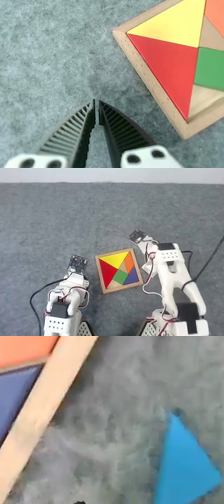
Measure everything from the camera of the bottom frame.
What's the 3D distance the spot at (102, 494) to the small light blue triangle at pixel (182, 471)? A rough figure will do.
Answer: 33 mm
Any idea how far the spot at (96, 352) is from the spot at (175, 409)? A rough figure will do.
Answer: 36 mm
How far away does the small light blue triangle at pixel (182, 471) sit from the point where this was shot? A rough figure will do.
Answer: 139 mm
